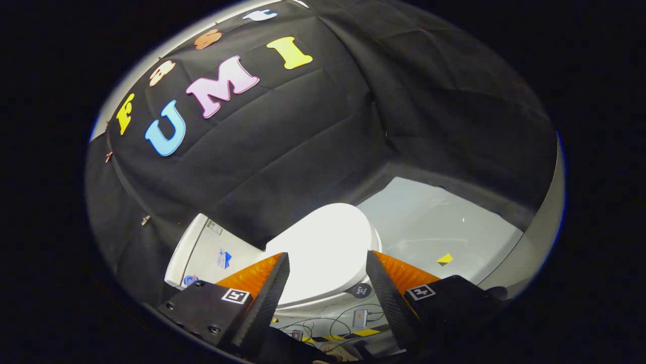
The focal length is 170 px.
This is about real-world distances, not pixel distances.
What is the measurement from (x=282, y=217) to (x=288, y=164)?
1.230 feet

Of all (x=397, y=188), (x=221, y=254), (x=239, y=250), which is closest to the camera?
(x=221, y=254)

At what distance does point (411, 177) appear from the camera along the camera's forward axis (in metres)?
0.91

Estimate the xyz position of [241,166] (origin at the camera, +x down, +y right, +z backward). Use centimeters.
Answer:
(-13.1, -43.1, -75.0)

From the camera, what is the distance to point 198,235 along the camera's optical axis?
0.37 m

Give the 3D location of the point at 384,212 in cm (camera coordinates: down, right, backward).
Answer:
(13.7, 29.1, -80.8)

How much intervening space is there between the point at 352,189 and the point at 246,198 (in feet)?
2.06

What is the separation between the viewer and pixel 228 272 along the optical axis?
1.202 ft

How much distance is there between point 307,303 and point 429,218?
62.9cm

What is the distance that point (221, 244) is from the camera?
433 mm

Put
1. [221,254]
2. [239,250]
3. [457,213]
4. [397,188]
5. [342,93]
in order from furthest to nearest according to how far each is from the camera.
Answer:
[397,188]
[342,93]
[457,213]
[239,250]
[221,254]

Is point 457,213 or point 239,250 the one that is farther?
point 457,213

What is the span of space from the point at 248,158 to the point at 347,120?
0.56 metres

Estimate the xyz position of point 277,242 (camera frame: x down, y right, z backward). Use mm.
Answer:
(208, -170, -517)

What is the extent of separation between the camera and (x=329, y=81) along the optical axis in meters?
0.68

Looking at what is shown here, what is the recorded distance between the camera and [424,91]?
49.3cm

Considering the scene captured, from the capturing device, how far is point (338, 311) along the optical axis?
46.1cm

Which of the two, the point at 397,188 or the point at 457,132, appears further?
the point at 397,188

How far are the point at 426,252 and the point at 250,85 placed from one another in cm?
114.6

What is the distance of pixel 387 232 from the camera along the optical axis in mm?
706

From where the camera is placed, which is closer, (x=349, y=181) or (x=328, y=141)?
(x=328, y=141)

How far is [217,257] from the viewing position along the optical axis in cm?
37.8

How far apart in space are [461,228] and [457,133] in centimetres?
46.4
